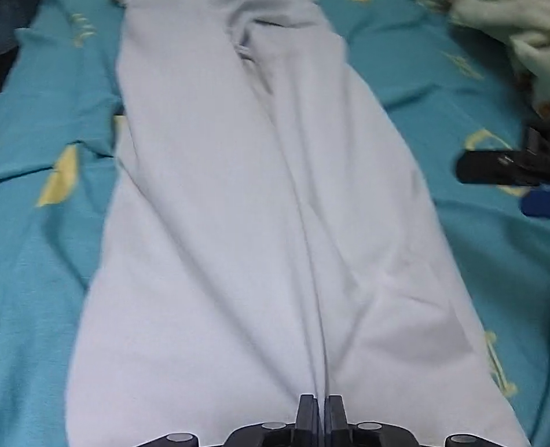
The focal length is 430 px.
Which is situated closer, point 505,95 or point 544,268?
point 544,268

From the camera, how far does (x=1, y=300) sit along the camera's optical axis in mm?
257

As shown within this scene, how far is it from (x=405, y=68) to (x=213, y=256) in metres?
0.320

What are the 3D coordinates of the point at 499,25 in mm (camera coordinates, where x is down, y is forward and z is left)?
(-257, 440, -261)

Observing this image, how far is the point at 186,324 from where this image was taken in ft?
0.690

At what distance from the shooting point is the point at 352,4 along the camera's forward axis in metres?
0.517

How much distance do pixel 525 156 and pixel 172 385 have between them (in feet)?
0.672

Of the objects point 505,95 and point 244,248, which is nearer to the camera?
point 244,248

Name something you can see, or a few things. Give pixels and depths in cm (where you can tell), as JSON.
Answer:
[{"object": "teal sheet", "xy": [22, 249], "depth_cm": 27.2}, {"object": "white garment", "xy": [260, 226]}]

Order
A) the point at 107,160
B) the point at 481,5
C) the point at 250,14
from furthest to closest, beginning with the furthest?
the point at 481,5 → the point at 250,14 → the point at 107,160

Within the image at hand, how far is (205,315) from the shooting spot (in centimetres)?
21.1

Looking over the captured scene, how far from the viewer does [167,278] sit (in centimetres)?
23.1

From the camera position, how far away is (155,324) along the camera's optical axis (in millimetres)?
213

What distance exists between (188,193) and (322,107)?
0.124 meters

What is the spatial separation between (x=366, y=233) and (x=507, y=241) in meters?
0.135

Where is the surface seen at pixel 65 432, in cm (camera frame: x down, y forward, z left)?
(11.1, 20.5, 12.3)

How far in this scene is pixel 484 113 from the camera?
1.340 feet

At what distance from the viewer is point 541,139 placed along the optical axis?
0.603 ft
